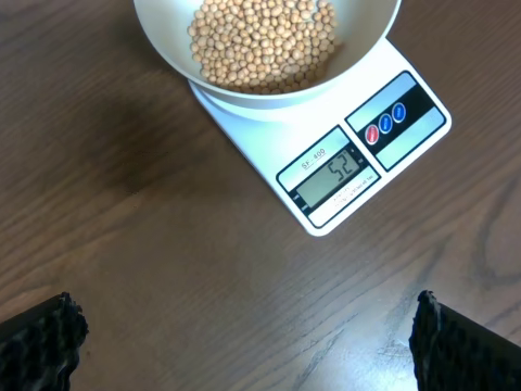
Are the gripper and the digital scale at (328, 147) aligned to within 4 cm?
no
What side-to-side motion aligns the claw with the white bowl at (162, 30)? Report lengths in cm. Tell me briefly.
6.0 cm to the left or so.
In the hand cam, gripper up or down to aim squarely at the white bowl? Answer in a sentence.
Head up to aim at the white bowl.
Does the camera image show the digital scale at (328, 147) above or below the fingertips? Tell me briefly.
In the camera image, the digital scale at (328, 147) is above the fingertips.
